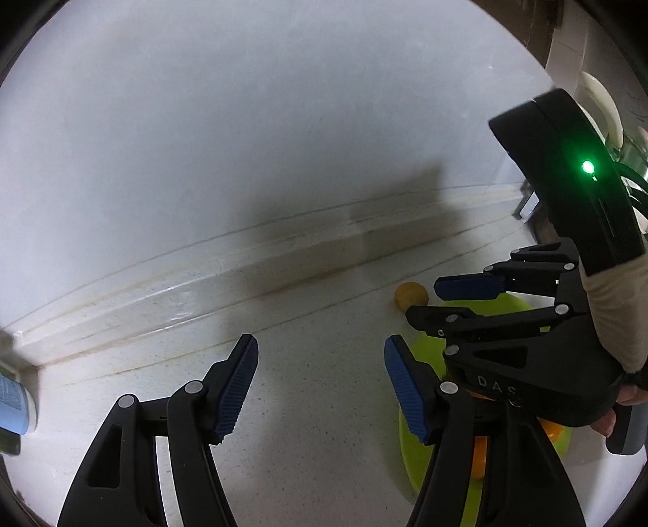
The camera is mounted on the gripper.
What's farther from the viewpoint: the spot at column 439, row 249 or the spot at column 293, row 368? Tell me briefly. I'd go with the spot at column 439, row 249.
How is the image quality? Mostly sharp, with darkened corners
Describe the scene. Black gripper jaws with blue pads reach over a pale surface beside a plain light wall. On the right, a second black gripper with a green light is held by a hand over a lime-green plate with orange items, with a small round brown object nearby. Part of a blue and white container shows at the left edge.
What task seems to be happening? Handling items on a plate with grippers
